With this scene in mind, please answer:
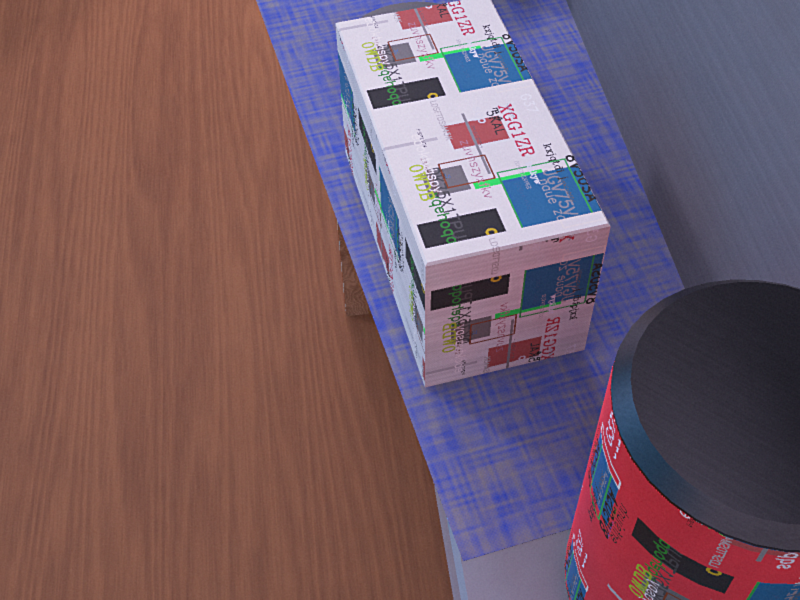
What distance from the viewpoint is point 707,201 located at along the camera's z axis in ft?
1.203

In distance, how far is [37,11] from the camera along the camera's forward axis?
66.85 inches

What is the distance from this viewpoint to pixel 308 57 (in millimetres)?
488

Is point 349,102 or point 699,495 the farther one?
point 349,102

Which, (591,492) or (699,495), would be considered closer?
(699,495)

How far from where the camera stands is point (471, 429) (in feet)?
1.193

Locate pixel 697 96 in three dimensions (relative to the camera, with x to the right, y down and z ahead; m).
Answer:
(0.103, -0.071, 0.363)

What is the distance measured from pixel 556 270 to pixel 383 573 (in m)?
0.817

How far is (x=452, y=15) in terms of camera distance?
1.295ft

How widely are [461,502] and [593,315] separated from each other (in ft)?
0.305

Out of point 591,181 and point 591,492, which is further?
point 591,181

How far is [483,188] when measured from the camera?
0.339 metres

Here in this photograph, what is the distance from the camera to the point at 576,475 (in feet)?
1.155

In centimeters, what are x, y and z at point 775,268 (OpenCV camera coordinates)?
(11.5, -1.0, 32.0)

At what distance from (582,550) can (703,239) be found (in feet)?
0.444

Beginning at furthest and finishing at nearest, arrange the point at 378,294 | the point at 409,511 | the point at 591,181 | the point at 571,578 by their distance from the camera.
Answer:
the point at 409,511
the point at 591,181
the point at 378,294
the point at 571,578

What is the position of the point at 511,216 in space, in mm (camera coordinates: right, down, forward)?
(35, -26, 332)

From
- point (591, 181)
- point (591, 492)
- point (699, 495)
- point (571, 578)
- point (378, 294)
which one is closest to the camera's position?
point (699, 495)

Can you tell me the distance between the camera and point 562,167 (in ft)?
1.130

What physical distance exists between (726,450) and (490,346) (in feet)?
0.457

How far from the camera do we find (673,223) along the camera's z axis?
0.403 meters

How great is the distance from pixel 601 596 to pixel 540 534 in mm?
52

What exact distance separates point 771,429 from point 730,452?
0.039ft
